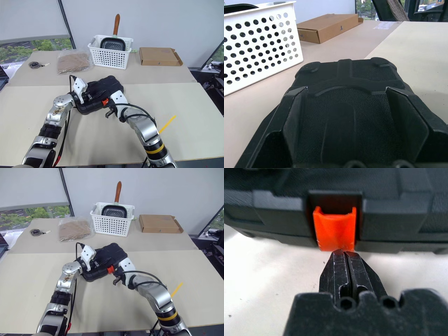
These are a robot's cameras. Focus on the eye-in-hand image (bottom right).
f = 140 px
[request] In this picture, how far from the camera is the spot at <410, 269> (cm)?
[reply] 11.5 cm
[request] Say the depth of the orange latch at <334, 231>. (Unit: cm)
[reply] 9.0 cm
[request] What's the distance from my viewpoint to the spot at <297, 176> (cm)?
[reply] 9.0 cm
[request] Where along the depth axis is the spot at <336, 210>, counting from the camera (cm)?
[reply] 8.6 cm
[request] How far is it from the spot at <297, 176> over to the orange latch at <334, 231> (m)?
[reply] 0.043 m
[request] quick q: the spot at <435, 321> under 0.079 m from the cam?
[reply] yes
